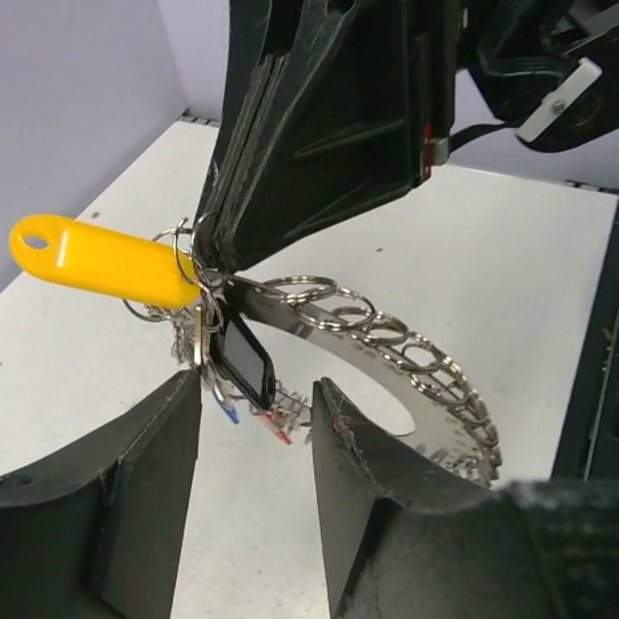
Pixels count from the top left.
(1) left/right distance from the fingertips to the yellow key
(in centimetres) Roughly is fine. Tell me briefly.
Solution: Maybe 5 cm to the left.
